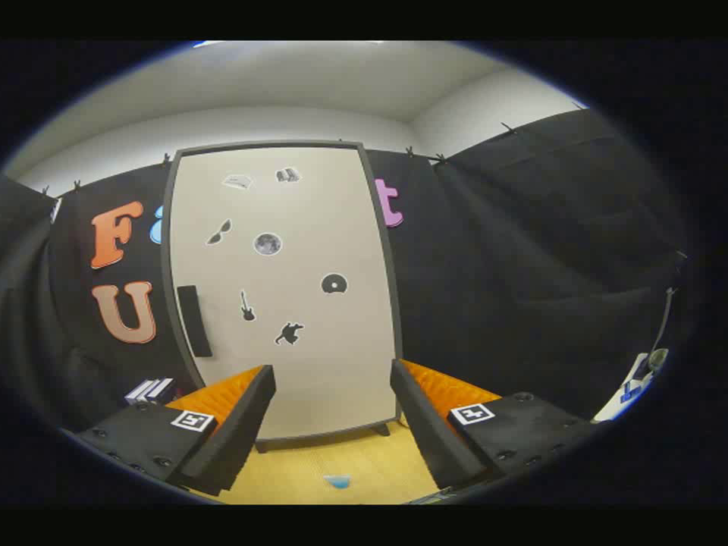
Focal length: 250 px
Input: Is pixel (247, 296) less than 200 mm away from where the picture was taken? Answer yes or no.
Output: No.
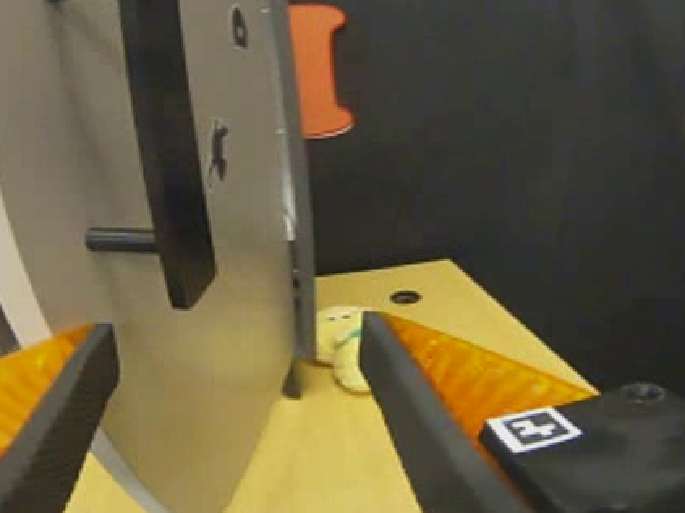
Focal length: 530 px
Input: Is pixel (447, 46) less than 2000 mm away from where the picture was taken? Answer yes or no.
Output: Yes.
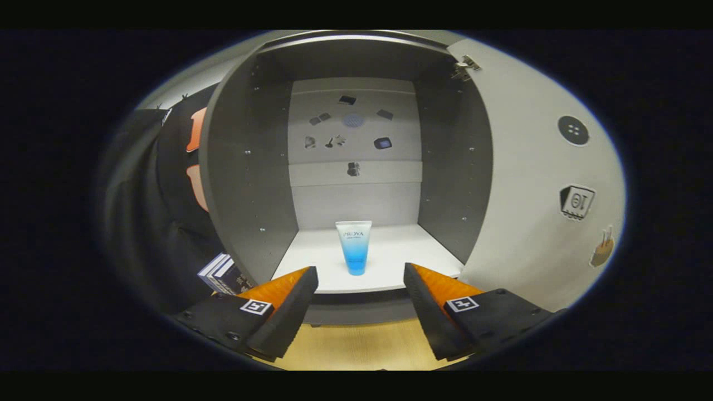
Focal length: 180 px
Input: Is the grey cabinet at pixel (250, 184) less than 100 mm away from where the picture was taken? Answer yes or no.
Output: No.
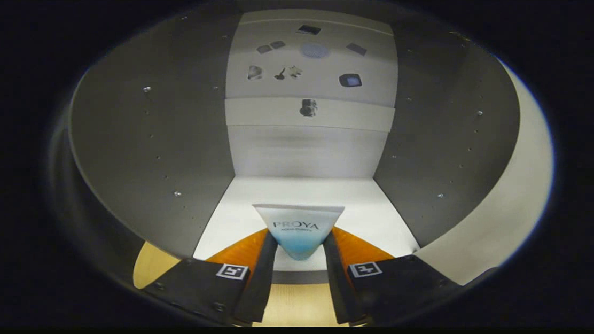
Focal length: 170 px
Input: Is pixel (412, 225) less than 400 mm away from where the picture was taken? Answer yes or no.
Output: Yes.
